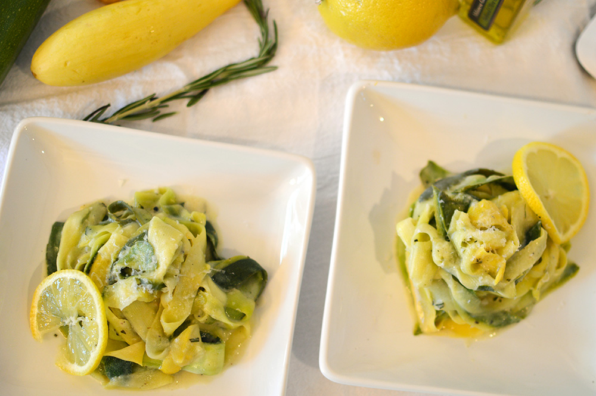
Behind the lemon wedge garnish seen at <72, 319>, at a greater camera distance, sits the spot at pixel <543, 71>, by 63 mm.
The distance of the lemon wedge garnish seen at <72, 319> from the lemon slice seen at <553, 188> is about 275 mm.
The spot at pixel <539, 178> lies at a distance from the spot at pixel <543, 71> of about 81 mm.
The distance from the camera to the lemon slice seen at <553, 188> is 327 mm.
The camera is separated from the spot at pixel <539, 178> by 325 mm.
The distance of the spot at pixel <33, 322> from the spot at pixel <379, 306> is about 191 mm.
